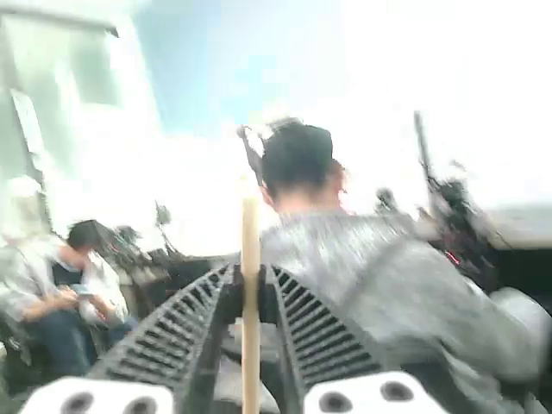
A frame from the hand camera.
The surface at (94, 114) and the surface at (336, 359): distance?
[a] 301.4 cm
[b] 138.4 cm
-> [a] 301.4 cm
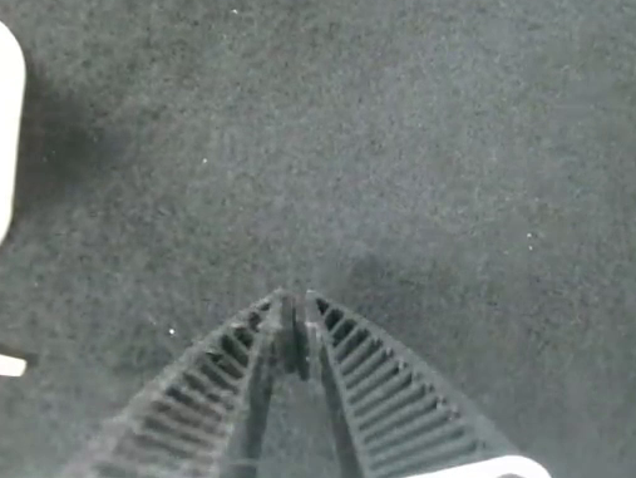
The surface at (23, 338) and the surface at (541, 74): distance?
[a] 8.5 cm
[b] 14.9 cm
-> [b] 14.9 cm
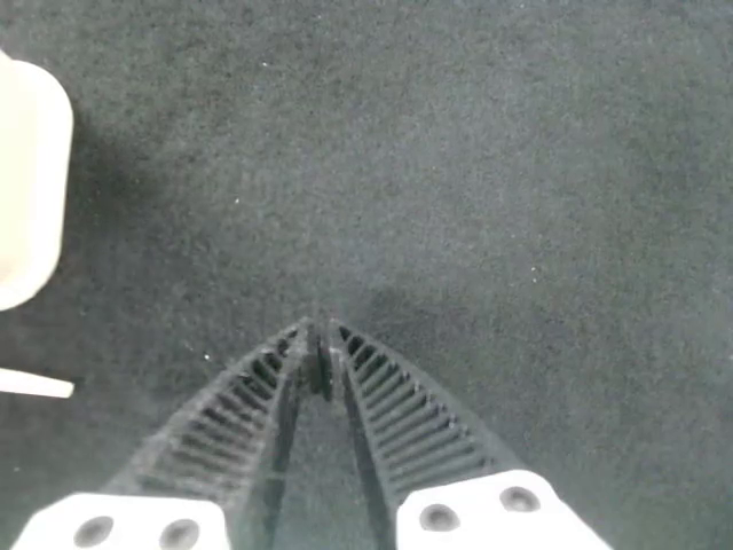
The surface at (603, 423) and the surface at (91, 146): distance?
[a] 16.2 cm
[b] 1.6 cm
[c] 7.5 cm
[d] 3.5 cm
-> [a] 16.2 cm
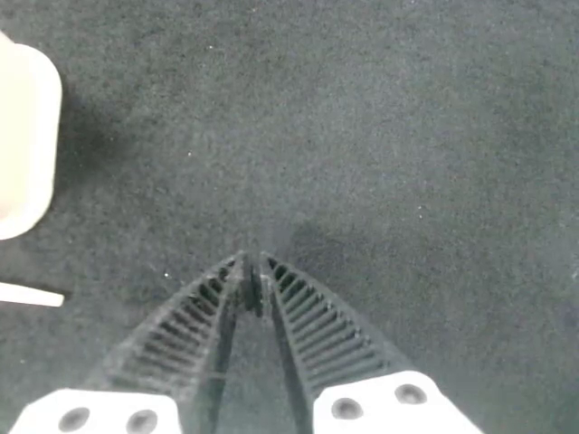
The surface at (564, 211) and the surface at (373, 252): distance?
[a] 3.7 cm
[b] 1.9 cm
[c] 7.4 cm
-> [c] 7.4 cm
